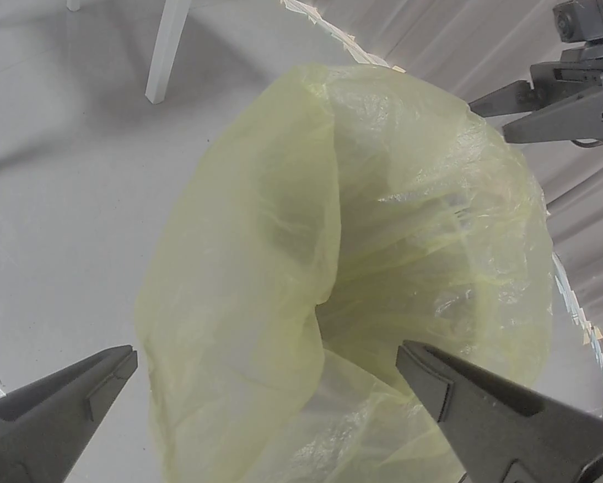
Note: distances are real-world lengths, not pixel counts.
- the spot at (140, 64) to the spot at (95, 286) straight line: 0.436 meters
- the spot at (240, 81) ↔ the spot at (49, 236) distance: 0.499 meters
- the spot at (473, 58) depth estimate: 0.961 meters
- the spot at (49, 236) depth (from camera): 0.260 meters
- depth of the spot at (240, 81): 0.567 meters
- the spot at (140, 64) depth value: 0.434 meters
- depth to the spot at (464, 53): 0.964 meters
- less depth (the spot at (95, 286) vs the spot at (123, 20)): The spot at (95, 286)
